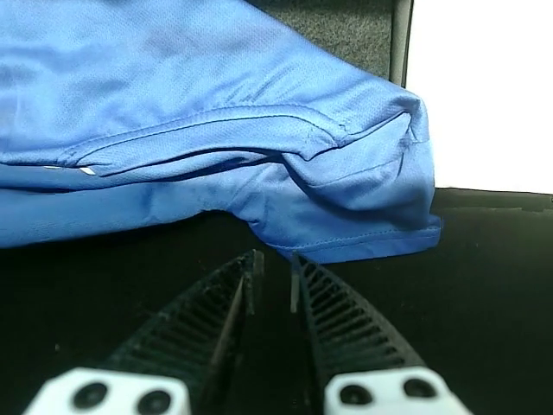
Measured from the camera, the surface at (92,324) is 27.0 cm away.
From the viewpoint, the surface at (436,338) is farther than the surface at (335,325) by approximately 16.7 cm.
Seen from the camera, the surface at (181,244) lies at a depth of 25.5 cm.
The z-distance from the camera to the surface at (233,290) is 11.5 cm.
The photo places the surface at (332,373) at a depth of 8.3 cm.
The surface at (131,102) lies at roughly 23.1 cm from the camera.
